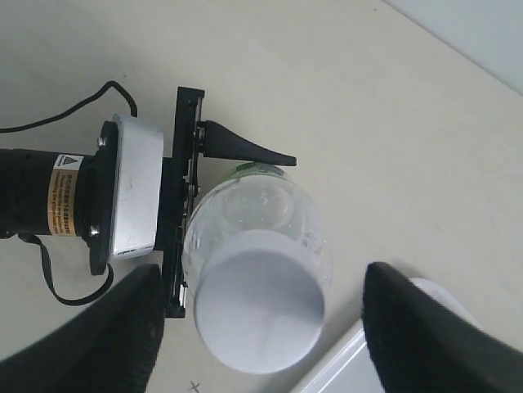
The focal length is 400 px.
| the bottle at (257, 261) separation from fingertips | 0.01 metres |
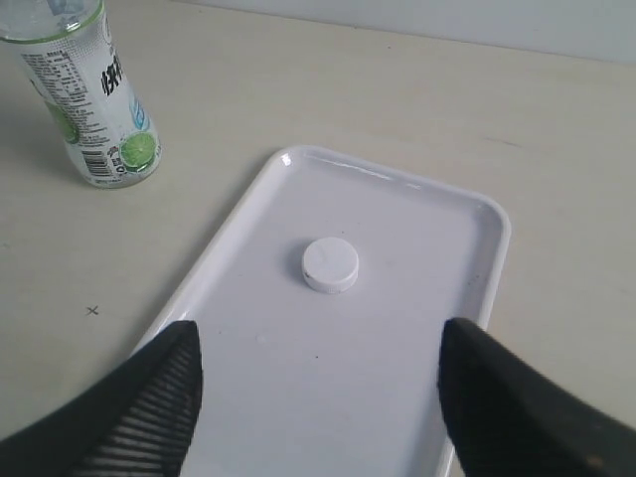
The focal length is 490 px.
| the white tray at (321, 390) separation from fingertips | 0.19 metres |
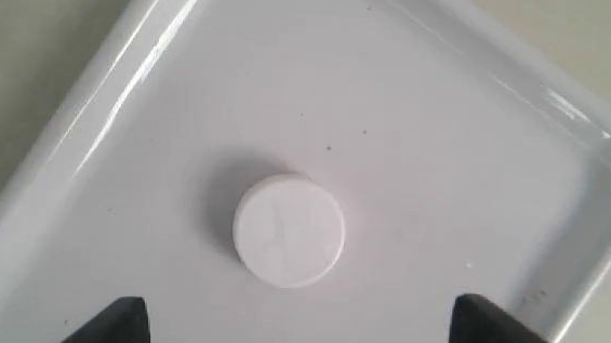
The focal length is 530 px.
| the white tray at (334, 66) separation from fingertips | 0.11 metres |
